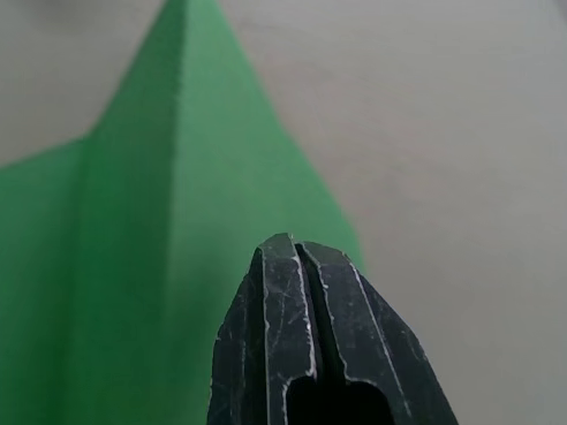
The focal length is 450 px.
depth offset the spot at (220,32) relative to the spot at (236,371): 121 millimeters
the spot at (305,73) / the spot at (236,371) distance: 152 millimeters
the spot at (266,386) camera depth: 58 millimeters
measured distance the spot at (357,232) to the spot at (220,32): 98 millimeters
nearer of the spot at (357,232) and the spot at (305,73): The spot at (357,232)
